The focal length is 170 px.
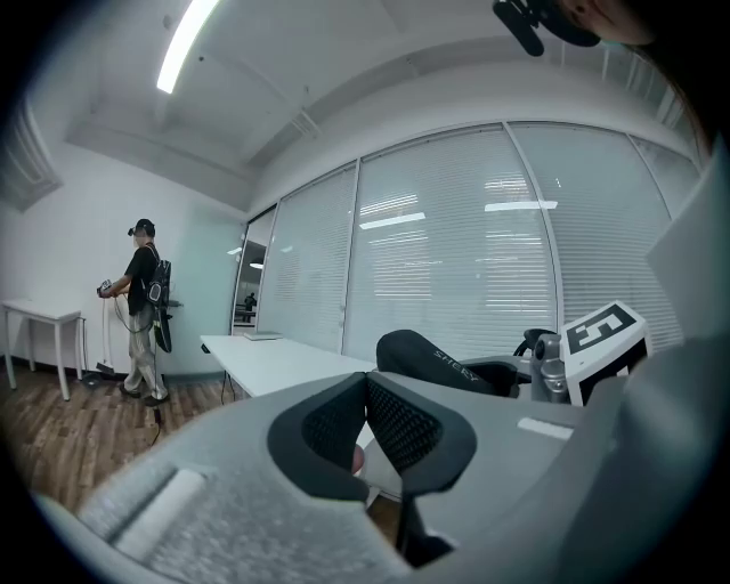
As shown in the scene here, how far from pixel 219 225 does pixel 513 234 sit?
322.7 centimetres

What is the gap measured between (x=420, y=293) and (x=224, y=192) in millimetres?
3114

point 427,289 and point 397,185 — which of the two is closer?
point 427,289

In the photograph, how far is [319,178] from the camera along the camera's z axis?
1.479 meters

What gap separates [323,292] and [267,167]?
2.867m

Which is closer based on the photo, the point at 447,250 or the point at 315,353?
the point at 447,250

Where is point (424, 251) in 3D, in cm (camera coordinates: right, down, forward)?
(32.2, -20.7, 89.4)

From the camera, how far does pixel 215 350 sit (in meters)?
0.678

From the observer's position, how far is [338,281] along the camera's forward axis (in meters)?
1.150

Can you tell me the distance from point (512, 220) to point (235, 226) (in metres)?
3.208

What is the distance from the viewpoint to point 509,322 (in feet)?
2.091

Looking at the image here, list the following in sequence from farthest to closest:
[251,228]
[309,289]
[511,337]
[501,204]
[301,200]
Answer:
[251,228] > [301,200] > [309,289] > [501,204] > [511,337]

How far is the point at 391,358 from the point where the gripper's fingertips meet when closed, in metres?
0.064

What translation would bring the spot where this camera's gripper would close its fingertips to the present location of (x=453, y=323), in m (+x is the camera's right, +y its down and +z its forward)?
(0.413, 0.109, 0.655)

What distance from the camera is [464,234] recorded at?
2.618 ft

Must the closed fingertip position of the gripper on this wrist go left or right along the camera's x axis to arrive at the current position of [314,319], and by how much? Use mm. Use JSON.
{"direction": "left", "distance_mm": 379}

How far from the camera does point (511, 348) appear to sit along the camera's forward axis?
611mm

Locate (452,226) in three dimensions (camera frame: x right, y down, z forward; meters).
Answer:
(0.465, -0.340, 0.837)

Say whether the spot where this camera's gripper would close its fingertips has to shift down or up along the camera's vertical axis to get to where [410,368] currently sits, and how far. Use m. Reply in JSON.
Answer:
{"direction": "down", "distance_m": 0.023}

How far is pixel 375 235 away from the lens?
3.500ft

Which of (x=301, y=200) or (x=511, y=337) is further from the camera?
(x=301, y=200)

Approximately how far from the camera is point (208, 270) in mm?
1913

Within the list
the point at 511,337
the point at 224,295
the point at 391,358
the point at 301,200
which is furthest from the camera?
the point at 224,295

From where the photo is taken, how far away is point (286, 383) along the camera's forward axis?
1.710 ft

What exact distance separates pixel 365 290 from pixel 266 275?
4.066 feet

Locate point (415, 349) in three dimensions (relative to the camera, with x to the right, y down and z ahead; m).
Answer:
(0.052, 0.062, 0.167)

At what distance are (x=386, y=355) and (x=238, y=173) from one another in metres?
3.553
